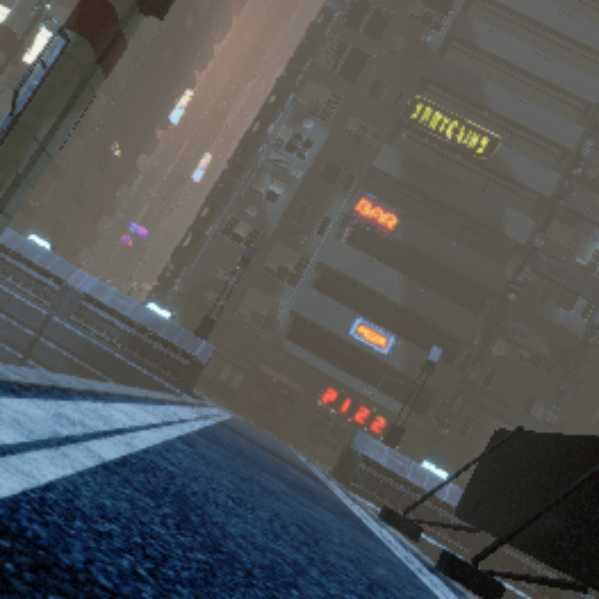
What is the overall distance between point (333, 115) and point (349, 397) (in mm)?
15919

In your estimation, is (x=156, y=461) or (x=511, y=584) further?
(x=511, y=584)

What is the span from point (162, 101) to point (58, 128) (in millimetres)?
38758

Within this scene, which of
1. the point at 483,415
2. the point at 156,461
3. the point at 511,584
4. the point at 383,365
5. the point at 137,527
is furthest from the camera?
the point at 483,415

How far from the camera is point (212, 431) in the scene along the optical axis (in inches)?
450

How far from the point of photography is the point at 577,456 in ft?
39.3

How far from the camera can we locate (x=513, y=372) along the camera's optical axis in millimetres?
43040

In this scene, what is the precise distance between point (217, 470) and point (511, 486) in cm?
894

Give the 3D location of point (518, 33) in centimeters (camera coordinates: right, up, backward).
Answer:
(1215, 1515, -4168)

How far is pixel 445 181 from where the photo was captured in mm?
39716

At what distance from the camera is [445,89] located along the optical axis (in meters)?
40.8

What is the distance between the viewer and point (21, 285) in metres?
28.6

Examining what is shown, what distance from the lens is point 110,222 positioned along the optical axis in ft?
223

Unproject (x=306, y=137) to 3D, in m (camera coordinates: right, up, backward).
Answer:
(0.23, 9.29, -41.23)

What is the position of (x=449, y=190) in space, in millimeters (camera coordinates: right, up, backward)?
(7865, 5962, -39669)

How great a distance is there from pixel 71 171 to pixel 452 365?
2591 centimetres

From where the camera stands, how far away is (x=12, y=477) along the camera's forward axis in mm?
2422

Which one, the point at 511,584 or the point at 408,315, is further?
the point at 408,315

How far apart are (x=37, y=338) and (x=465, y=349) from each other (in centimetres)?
2368

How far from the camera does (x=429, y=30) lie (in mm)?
44244

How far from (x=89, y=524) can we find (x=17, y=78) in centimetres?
4553

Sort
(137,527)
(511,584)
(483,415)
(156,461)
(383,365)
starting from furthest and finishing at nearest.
1. (483,415)
2. (383,365)
3. (511,584)
4. (156,461)
5. (137,527)

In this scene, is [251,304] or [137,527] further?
[251,304]
